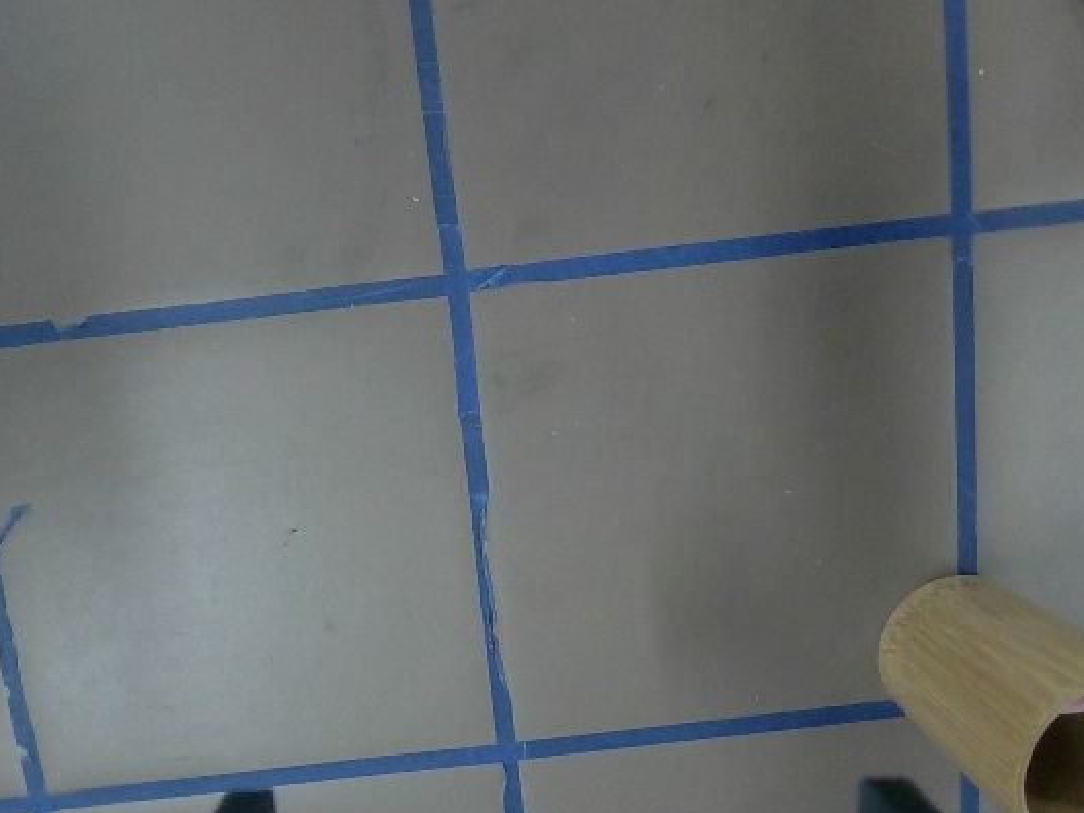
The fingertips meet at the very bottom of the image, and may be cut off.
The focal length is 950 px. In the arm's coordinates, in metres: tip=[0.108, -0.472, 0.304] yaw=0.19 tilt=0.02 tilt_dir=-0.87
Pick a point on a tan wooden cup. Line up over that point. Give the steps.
Tan wooden cup: pixel (982, 666)
Spot straight below the gripper: (512, 498)
Offset right in the picture ≈ 0.195 m
Offset up in the picture ≈ -0.063 m
Picture right, in the arm's axes = (cos(yaw), sin(yaw)) = (cos(0.19), sin(0.19)) = (0.982, 0.189)
Picture up, in the arm's axes = (-sin(yaw), cos(yaw)) = (-0.189, 0.982)
Move = offset right · picture right + offset up · picture up = 0.195 · (0.982, 0.189) + (-0.063) · (-0.189, 0.982) = (0.203, -0.025) m
Target = tip + move = (0.108, -0.472) + (0.203, -0.025) = (0.311, -0.497) m
Distance to move = √(0.203² + (-0.025)²) = 0.205 m
Lined up to begin with (within 0.02 m)? 0.205 ≥ 0.02, so no
